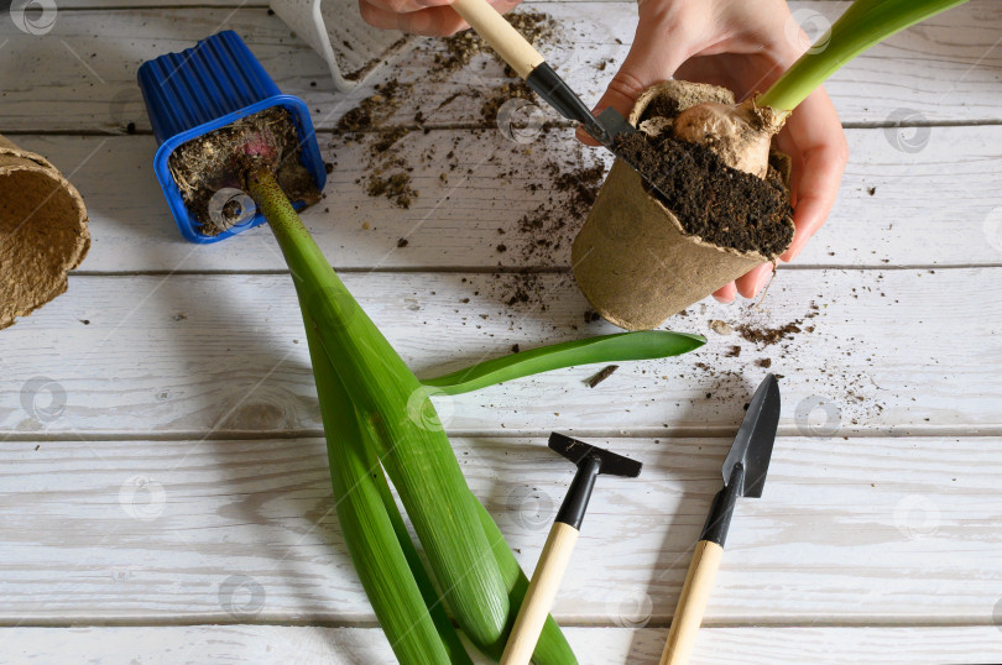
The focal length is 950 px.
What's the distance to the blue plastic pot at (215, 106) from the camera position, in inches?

18 in from the camera.

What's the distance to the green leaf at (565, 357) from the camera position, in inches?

18 in from the camera.

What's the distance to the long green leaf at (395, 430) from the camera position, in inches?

16 in from the camera.

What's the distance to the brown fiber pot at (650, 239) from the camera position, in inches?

16 in from the camera.

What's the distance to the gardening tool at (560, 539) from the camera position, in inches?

16 in from the camera.

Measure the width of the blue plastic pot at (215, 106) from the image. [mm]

Looks like 70 mm.

